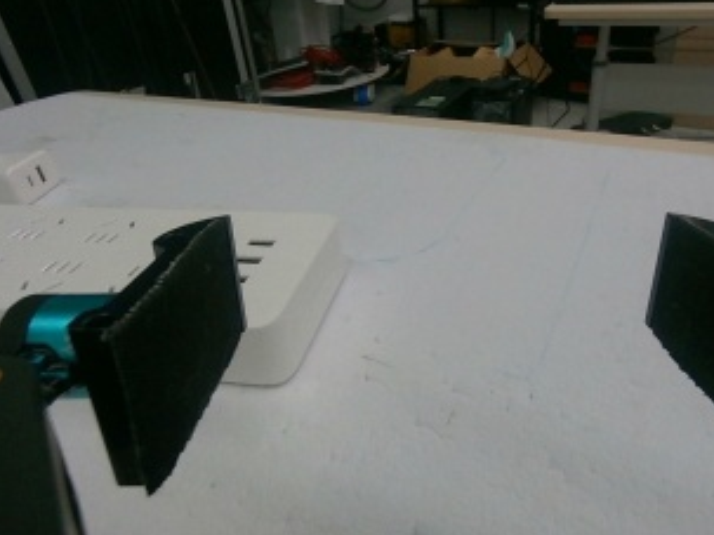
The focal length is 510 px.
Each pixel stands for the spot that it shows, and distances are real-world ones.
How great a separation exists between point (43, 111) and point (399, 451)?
0.63 metres

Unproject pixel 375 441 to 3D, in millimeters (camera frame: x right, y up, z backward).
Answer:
(7, -59, -172)

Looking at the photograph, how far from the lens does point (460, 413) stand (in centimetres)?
17.7

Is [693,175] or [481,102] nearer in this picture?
[693,175]

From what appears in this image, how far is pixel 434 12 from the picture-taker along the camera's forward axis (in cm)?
305.1

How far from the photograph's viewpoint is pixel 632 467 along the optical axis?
15.0cm

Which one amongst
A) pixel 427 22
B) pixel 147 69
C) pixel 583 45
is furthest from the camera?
pixel 427 22

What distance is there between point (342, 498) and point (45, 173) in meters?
0.35

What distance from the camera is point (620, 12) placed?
1.12 metres

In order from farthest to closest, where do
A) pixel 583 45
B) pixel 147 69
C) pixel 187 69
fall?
pixel 583 45 → pixel 187 69 → pixel 147 69

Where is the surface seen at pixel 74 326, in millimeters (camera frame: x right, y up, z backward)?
(-35, -7, -68)

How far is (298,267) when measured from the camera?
0.21 meters

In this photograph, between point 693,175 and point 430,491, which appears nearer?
point 430,491

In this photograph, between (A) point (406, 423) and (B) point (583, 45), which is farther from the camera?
(B) point (583, 45)

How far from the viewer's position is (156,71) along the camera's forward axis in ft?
5.00

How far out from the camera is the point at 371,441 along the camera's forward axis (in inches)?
6.77

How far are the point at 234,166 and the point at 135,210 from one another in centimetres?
13.5

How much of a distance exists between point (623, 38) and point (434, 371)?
250.4 centimetres

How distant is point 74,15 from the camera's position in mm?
1302

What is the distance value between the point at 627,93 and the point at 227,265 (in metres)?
1.82

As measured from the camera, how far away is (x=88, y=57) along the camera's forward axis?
52.54 inches

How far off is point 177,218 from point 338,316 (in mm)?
100

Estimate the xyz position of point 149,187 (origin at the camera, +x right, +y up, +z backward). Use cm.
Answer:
(-14.8, 5.8, -38.4)
